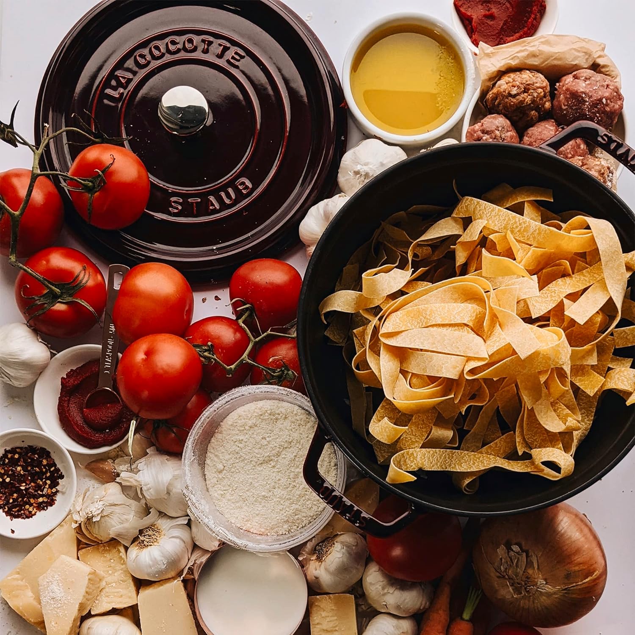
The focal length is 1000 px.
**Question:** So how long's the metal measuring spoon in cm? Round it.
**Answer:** roughly 12 cm

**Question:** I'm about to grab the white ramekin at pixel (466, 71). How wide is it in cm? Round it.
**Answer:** roughly 10 cm

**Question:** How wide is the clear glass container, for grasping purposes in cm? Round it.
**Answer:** roughly 12 cm

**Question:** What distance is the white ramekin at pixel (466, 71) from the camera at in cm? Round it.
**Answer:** roughly 76 cm

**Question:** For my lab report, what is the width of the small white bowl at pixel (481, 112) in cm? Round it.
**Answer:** roughly 12 cm

